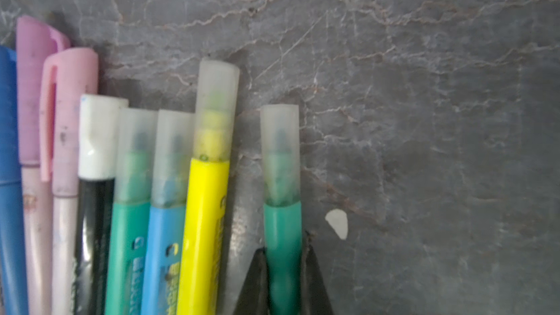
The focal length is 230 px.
The actual length of the cap at <101, 108> is close to 3.1 cm.
Along the camera's viewing axis, the green plastic marker at <137, 136> is 9.1 cm out.
The picture puts the cap at <101, 108> at a depth of 8.8 cm.
